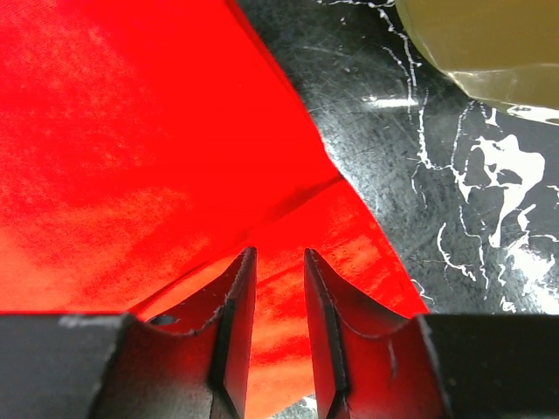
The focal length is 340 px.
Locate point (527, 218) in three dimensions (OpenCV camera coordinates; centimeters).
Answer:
(12.3, 0.3, 17.1)

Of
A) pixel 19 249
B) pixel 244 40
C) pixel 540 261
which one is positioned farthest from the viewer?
pixel 540 261

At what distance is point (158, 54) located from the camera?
13.5 centimetres

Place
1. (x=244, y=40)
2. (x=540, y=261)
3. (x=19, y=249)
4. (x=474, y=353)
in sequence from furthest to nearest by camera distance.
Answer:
(x=540, y=261)
(x=19, y=249)
(x=244, y=40)
(x=474, y=353)

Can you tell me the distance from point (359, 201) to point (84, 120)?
126 millimetres

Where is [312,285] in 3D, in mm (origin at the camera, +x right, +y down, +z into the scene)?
(9, 23, 110)

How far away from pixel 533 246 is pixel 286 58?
15.7 cm

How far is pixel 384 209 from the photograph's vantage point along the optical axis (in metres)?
0.164

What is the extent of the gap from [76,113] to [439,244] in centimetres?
17.8

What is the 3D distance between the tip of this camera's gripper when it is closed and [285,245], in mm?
18

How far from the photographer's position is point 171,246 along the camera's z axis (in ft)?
0.535

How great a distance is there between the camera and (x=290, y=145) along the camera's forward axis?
15.0cm

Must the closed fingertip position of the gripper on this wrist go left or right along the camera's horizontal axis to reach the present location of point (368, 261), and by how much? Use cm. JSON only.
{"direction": "right", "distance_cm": 4.5}

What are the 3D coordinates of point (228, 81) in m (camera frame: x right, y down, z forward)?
(-0.022, -0.054, 0.140)

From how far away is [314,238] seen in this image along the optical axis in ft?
0.545

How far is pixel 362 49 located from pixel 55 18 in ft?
0.394

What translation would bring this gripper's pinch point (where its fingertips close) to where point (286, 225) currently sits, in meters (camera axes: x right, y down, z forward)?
(0.003, -0.013, 0.014)

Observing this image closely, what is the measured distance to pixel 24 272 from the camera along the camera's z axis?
16.3cm

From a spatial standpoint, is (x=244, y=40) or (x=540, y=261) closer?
(x=244, y=40)

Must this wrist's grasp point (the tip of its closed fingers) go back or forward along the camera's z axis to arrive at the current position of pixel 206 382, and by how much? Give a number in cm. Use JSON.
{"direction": "back", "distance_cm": 9.0}

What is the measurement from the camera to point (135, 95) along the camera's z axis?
0.459 feet

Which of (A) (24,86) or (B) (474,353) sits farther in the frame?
(A) (24,86)

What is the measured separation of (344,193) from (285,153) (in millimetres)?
34

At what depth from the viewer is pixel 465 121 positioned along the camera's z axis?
15.2cm

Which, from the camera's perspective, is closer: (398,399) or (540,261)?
(398,399)

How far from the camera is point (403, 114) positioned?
0.150 metres

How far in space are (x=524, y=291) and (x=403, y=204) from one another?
0.299 feet
